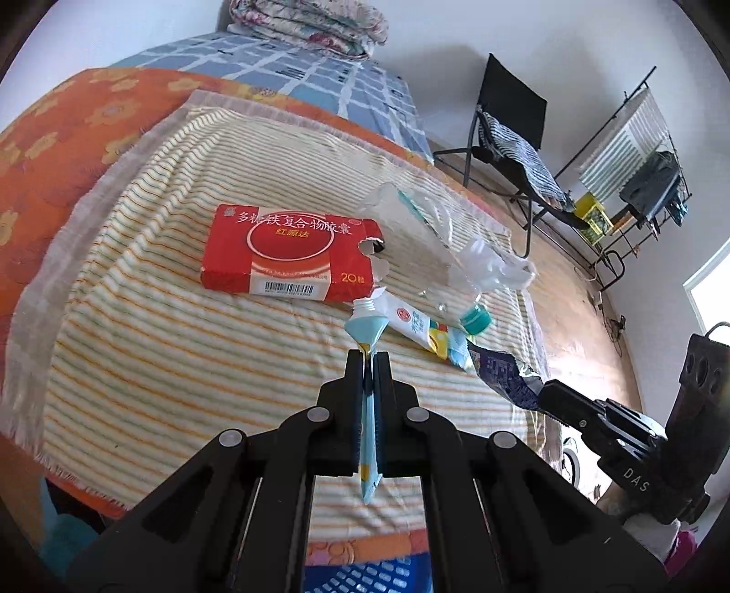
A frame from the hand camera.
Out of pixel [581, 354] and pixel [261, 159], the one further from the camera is pixel [581, 354].
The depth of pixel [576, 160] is 129.1 cm.
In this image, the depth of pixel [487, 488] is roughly 5.6 cm.
